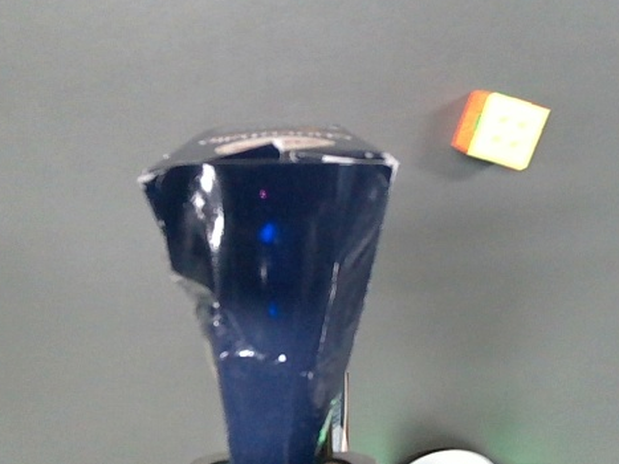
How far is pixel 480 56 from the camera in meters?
0.468

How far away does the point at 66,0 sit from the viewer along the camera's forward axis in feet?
1.431

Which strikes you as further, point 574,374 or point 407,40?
point 574,374

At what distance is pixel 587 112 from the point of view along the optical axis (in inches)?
19.35

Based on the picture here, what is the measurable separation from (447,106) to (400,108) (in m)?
0.044

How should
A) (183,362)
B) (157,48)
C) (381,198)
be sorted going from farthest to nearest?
(183,362) → (157,48) → (381,198)

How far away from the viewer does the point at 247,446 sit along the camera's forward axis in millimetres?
87

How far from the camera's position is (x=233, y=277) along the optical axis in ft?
0.260

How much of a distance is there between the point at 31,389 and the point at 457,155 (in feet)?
1.688

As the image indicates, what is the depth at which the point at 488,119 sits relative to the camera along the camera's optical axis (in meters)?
0.438

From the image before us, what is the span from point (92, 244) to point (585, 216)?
0.502m

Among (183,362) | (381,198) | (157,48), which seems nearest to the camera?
(381,198)

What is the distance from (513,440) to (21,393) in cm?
57.8

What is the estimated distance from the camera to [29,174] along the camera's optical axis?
0.479m

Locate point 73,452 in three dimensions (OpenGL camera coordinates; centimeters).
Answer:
(-27.4, -25.7, -59.0)

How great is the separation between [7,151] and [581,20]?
20.78 inches

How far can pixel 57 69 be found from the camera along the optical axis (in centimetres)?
44.8

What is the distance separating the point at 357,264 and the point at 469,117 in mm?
421

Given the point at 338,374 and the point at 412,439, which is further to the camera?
the point at 412,439

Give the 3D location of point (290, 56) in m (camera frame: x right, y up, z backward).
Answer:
(-0.016, 0.154, -0.461)

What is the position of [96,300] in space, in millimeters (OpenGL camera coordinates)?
(-219, -71, -531)

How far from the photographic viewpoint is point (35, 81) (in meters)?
0.451

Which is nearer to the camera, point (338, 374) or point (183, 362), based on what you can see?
point (338, 374)
